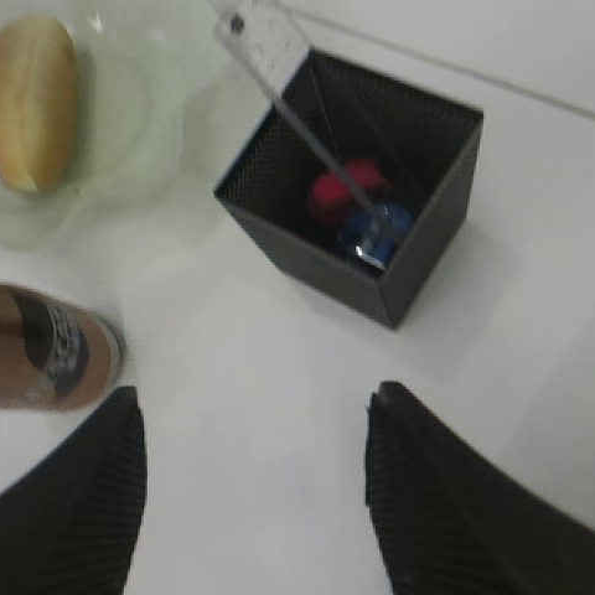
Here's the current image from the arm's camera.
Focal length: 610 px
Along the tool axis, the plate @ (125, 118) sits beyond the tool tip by 28.8 cm.
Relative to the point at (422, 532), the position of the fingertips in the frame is higher.
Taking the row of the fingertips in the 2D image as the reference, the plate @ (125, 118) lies above it.
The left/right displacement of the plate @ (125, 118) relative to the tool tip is 7.3 cm to the left.
